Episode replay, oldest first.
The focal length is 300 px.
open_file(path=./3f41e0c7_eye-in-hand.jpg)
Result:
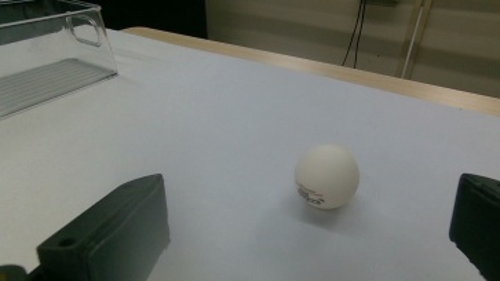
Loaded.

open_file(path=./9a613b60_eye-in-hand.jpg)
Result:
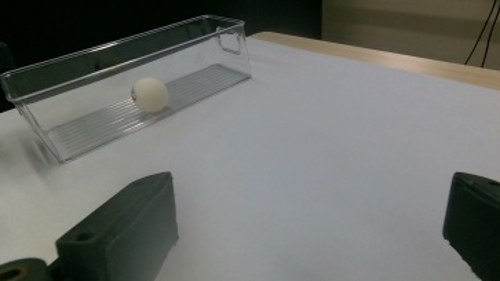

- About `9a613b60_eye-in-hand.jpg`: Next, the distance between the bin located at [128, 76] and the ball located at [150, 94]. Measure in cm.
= 2.9
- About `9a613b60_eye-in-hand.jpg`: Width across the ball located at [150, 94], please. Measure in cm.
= 3.8
